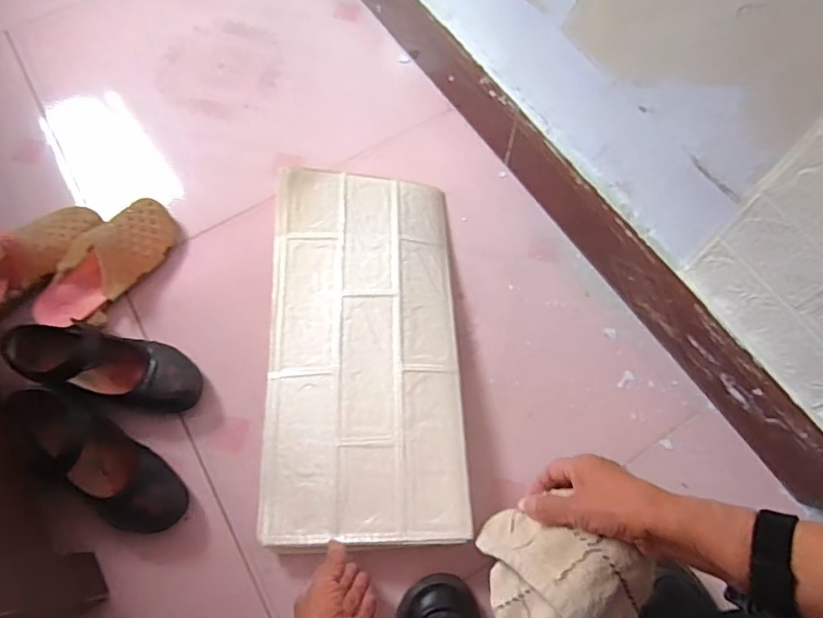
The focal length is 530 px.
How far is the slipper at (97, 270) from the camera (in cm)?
76.9
